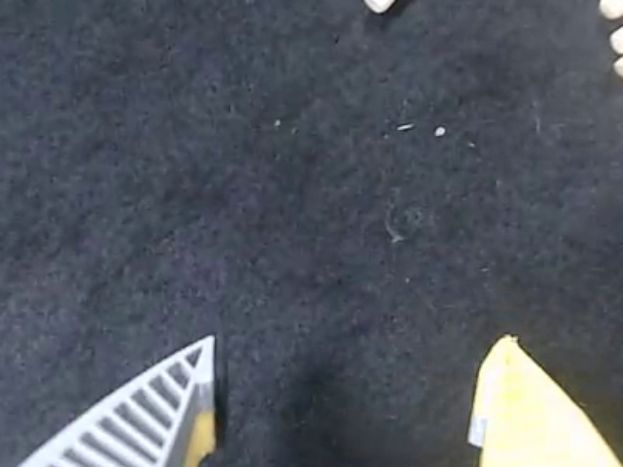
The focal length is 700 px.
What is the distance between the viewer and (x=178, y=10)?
0.159m

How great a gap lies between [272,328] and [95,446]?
0.054 m

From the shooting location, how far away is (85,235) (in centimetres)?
15.1

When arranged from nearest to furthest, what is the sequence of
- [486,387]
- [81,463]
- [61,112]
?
1. [81,463]
2. [486,387]
3. [61,112]

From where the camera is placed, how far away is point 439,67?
15.2cm

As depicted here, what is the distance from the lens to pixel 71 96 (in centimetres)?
15.8

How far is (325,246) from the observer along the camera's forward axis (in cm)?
14.7

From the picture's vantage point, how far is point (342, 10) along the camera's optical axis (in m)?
0.156

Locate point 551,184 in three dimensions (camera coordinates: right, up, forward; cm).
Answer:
(4.8, 1.0, 14.6)

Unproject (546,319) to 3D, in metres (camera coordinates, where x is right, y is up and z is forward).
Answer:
(0.046, -0.017, 0.141)

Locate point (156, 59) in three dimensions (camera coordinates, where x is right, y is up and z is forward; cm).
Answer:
(-3.5, 3.9, 15.8)

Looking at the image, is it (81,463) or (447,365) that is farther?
(447,365)

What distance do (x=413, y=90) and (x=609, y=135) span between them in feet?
0.130

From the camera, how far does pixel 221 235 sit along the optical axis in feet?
0.490

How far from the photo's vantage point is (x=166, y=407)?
0.107 meters

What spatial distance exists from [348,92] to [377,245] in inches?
1.33

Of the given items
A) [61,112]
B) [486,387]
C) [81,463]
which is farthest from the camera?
[61,112]

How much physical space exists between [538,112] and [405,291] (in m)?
0.046

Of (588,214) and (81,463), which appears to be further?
(588,214)

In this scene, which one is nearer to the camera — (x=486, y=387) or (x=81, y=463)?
(x=81, y=463)

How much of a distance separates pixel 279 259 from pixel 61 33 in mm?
74

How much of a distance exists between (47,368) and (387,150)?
0.086 meters

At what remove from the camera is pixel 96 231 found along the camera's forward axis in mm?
151
